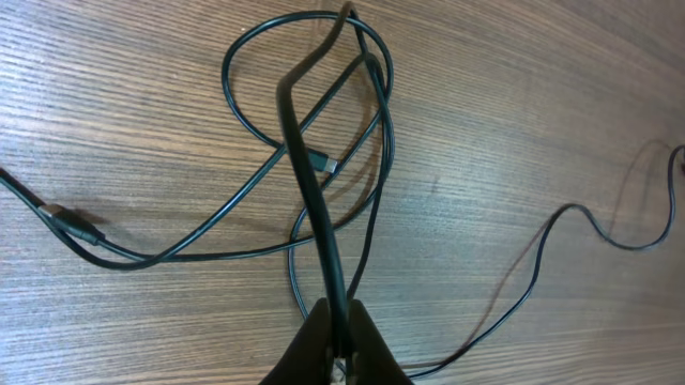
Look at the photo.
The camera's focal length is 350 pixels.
Question: Tell me how far into the scene the surface at column 223, row 75 sits, measured from the camera.
A: 17 cm
B: 9 cm
Answer: A

Question: Tell me how far into the scene the surface at column 140, row 39 sits, measured from the camera.
A: 32 cm
B: 8 cm
C: 16 cm
D: 4 cm
Answer: C

Question: Tell me how far into the scene the surface at column 368, row 290 sits, measured from the camera.
A: 24 cm
B: 12 cm
Answer: A

Question: Tell me how far into the scene the surface at column 501, row 91 sits, measured from the camera.
A: 25 cm
B: 55 cm
C: 120 cm
Answer: A

Question: Tell me how far into the scene the surface at column 140, row 204 sits, measured from the camera.
A: 17 cm
B: 8 cm
Answer: A

